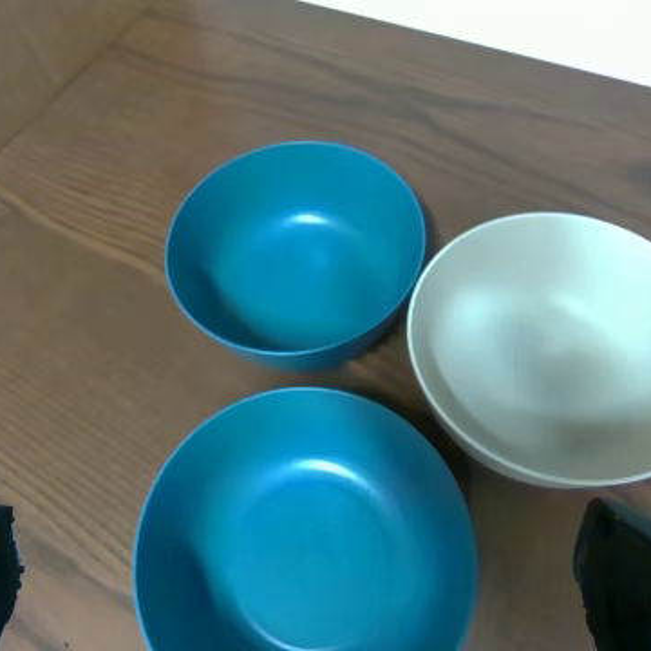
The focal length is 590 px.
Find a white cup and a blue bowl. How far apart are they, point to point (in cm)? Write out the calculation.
White cup: at (572, 340), depth ≈ 38.6 cm
Blue bowl: at (306, 552), depth ≈ 33.9 cm
Gap in the image plane ≈ 21.5 cm
Depth gap = 38.6 − 33.9 = 4.7 cm
Total distance = √(gap in the image plane² + depth gap²) = √(21.5² + 4.7²) = 22.0 cm
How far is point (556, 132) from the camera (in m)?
0.479
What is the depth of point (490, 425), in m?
0.367
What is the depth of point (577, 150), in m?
0.466
